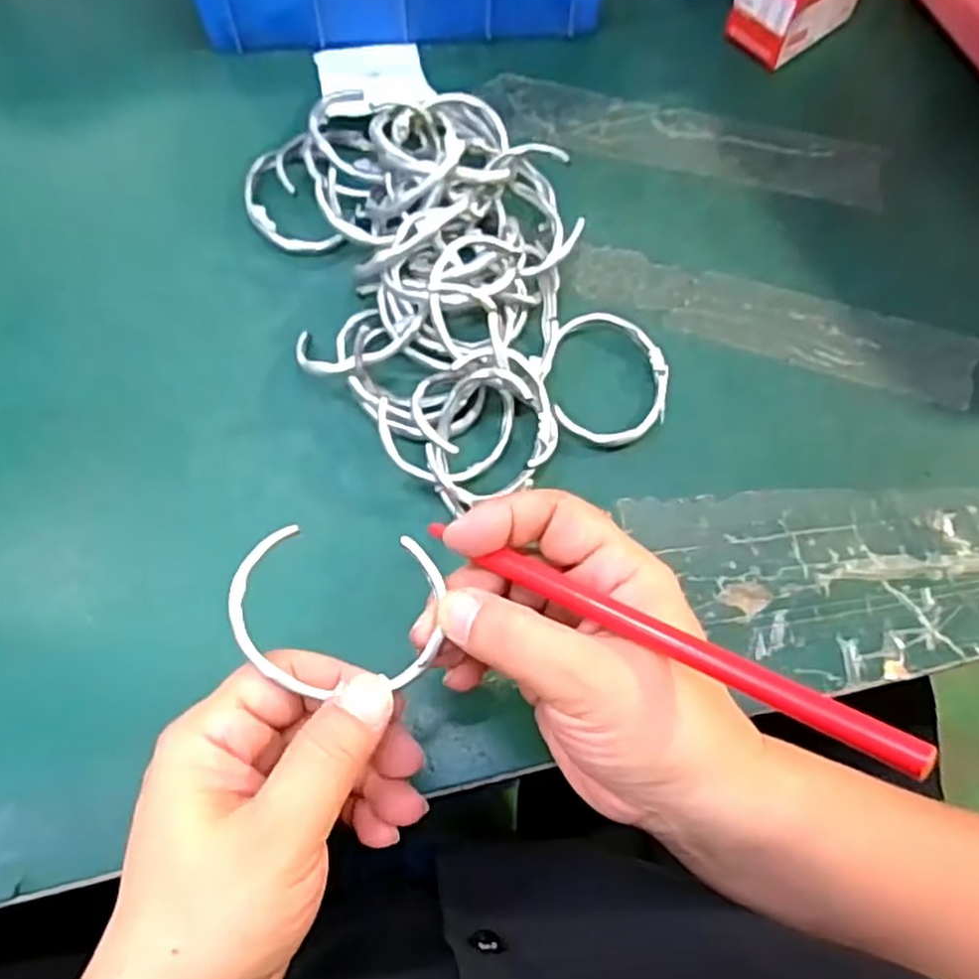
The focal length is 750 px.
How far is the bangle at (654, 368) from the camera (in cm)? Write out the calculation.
Edge pixels: (610, 313), (610, 450)
True span ≈ 6.4 cm
Apparent span = 450 − 313 = 137 px
Distance = focal length × true span ÷ apparent span = 750 × 6.4 ÷ 137 = 35.0 cm
